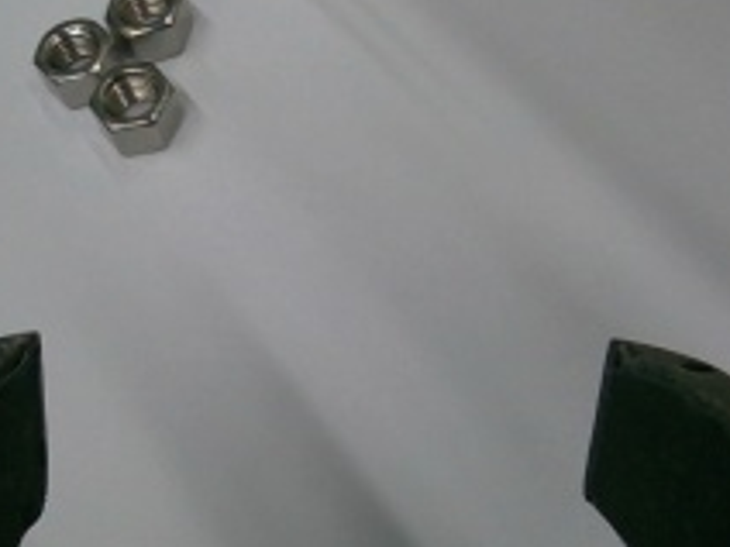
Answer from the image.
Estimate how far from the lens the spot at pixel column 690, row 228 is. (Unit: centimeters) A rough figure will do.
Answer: Close to 18 cm.
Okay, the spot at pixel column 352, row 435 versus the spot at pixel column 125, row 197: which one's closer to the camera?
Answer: The spot at pixel column 352, row 435.
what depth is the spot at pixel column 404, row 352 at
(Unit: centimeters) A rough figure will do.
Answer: The spot at pixel column 404, row 352 sits about 17 cm away.
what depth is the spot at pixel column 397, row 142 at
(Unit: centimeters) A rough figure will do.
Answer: It's roughly 20 cm from the lens.
